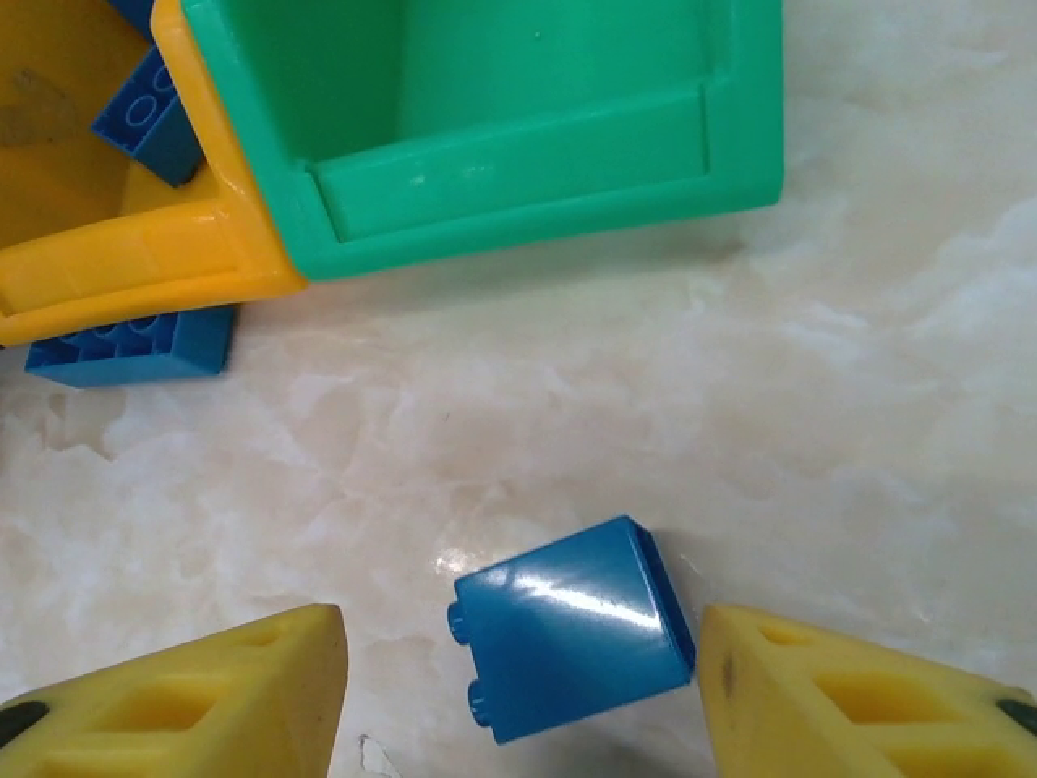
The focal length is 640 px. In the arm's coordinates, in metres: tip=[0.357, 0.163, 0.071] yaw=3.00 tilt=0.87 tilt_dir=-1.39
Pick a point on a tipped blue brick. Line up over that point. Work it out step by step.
Tipped blue brick: pixel (567, 641)
Spot straight below the gripper: (580, 636)
Gap right in the picture ≈ -0.003 m
Gap up in the picture ≈ 0.000 m
Picture right, in the arm's axes = (cos(yaw), sin(yaw)) = (cos(3.00), sin(3.00)) = (-0.990, 0.141)
Picture up, in the arm's axes = (-sin(yaw), cos(yaw)) = (-0.141, -0.990)
Move = gap right · picture right + gap up · picture up = -0.003 · (-0.990, 0.141) + 0.000 · (-0.141, -0.990) = (0.003, 0.000) m
Goal = tip + move = (0.357, 0.163) + (0.003, 0.000) = (0.360, 0.163) m
Distance to move = √(0.003² + 0.000²) = 0.003 m
Already lined up (within 0.02 m)? 0.003 < 0.02, so yes
